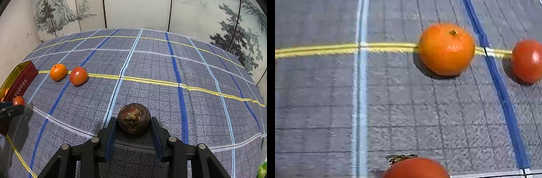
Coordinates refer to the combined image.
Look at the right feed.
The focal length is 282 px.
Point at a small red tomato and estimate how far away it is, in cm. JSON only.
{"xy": [529, 60], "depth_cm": 19.3}
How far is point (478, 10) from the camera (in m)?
0.259
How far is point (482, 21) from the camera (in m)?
0.248
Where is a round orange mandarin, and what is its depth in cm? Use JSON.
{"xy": [447, 49], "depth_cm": 18.3}
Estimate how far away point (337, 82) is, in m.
0.191
